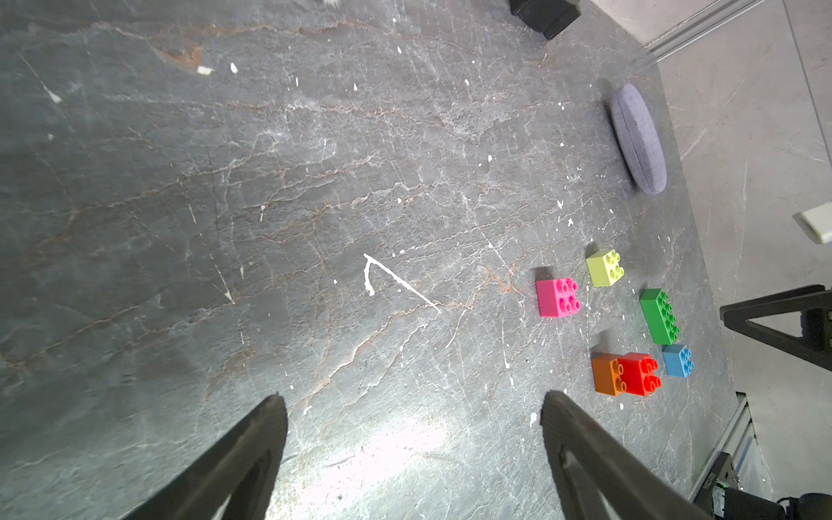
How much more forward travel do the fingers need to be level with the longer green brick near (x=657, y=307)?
25.2 centimeters.
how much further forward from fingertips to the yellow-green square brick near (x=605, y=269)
21.6 centimeters.
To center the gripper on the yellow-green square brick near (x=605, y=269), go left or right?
Right.
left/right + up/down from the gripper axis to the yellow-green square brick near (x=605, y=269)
21.1 centimeters to the right and 7.7 centimeters down.
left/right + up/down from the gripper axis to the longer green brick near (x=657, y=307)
32.4 centimeters to the right and 15.4 centimeters down.
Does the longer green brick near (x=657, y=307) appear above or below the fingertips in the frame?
Above.
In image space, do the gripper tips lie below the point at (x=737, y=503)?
No.
